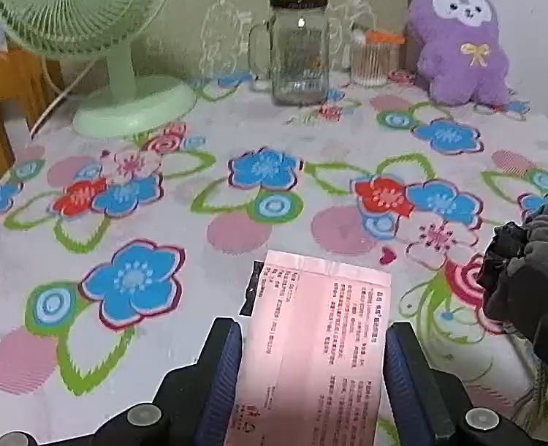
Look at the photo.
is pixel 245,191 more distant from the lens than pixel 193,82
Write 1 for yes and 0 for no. 0
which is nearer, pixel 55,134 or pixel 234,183 pixel 234,183
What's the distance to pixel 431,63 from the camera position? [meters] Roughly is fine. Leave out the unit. 0.55
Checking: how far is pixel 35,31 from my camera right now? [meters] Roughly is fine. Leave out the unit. 0.40
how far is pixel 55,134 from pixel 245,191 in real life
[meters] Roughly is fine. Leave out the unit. 0.32
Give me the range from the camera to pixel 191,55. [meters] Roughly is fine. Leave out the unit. 0.65
